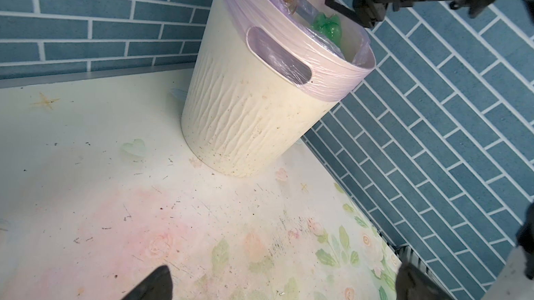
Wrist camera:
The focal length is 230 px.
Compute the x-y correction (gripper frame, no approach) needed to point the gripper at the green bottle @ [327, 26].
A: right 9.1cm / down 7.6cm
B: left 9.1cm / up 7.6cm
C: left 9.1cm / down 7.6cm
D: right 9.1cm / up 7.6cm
D
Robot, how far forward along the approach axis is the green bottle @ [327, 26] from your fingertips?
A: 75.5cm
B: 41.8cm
B
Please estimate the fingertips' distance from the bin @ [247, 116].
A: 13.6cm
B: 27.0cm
B
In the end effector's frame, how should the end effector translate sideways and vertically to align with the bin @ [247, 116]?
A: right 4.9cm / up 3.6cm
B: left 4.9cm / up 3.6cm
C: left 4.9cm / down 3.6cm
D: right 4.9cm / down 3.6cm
C
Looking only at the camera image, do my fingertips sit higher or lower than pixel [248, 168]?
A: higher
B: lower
B
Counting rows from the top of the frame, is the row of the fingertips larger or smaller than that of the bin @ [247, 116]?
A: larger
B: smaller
A
